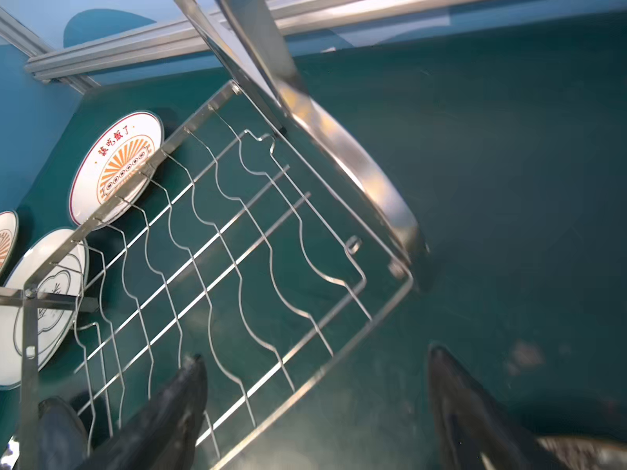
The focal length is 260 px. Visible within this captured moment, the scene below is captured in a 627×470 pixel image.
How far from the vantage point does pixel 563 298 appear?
0.185m

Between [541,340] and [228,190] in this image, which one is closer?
[541,340]

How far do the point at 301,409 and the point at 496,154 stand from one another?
25.8 cm

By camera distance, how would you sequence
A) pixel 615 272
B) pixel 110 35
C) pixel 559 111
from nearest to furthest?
pixel 615 272
pixel 559 111
pixel 110 35

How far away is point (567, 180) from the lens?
0.203 meters

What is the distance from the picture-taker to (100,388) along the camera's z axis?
0.986ft

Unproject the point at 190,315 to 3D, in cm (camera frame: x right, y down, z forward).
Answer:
(-13.3, 7.9, 28.4)

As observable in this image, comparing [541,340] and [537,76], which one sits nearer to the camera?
[541,340]

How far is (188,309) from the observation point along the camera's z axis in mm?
286

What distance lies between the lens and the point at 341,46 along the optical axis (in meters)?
0.331

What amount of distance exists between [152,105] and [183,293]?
35.4 centimetres

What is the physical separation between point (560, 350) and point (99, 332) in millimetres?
451

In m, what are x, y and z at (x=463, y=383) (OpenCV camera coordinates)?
(0.043, 0.040, 0.080)

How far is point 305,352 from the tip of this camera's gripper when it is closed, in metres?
0.145

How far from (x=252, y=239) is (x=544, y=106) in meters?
0.289

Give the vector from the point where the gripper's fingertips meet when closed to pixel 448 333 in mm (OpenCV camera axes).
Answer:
(101, 22, 104)

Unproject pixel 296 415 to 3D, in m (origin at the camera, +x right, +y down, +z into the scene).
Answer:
(-0.014, 0.136, 0.222)

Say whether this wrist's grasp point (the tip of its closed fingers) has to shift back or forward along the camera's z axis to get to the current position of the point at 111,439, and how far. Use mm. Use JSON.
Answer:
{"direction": "back", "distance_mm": 32}

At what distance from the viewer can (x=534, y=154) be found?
21.7 cm

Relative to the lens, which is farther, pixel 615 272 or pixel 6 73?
pixel 6 73

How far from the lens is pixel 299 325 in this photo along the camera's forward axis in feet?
0.794

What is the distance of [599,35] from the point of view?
226mm

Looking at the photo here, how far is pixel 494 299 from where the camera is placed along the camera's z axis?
0.198 m

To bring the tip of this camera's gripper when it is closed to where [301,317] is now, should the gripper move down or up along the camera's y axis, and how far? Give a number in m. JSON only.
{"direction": "down", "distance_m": 0.023}

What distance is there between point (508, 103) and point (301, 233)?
0.217 metres

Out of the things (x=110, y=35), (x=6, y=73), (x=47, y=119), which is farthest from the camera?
(x=47, y=119)

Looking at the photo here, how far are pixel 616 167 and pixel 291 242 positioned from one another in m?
0.259
